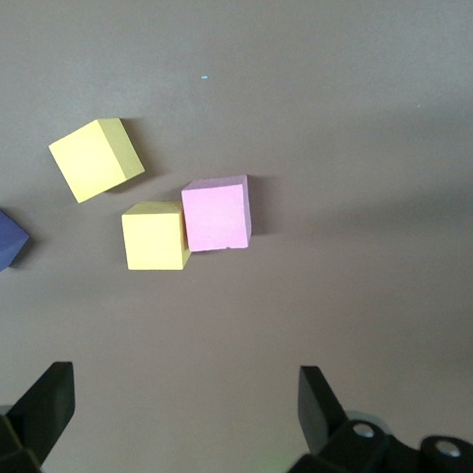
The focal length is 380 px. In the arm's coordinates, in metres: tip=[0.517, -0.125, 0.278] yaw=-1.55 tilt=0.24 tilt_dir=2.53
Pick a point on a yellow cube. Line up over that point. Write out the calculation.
Yellow cube: at (97, 158)
Where the gripper would land: (233, 239)
Offset right in the image ≈ -0.132 m
Offset up in the image ≈ 0.081 m
Image right, in the arm's axes = (cos(yaw), sin(yaw)) = (cos(-1.55), sin(-1.55)) = (0.021, -1.000)
Image up, in the arm's axes = (-sin(yaw), cos(yaw)) = (1.000, 0.021)
Move = offset right × image right + offset up × image up = -0.132 × (0.021, -1.000) + 0.081 × (1.000, 0.021) = (0.078, 0.134) m
Goal = tip + move = (0.517, -0.125) + (0.078, 0.134) = (0.595, 0.009) m
Length of the move = √(0.078² + 0.134²) = 0.155 m
Lined up before moving (within 0.02 m)? 0.155 ≥ 0.02, so no
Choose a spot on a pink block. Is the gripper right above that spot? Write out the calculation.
Pink block: at (218, 217)
Where the gripper would land: (233, 239)
Offset right in the image ≈ -0.014 m
Offset up in the image ≈ 0.023 m
Image right, in the arm's axes = (cos(yaw), sin(yaw)) = (cos(-1.55), sin(-1.55)) = (0.021, -1.000)
Image up, in the arm's axes = (-sin(yaw), cos(yaw)) = (1.000, 0.021)
Move = offset right × image right + offset up × image up = -0.014 × (0.021, -1.000) + 0.023 × (1.000, 0.021) = (0.023, 0.014) m
Goal = tip + move = (0.517, -0.125) + (0.023, 0.014) = (0.540, -0.111) m
Length of the move = √(0.023² + 0.014²) = 0.027 m
Lined up (within 0.02 m)? 0.027 ≥ 0.02, so no
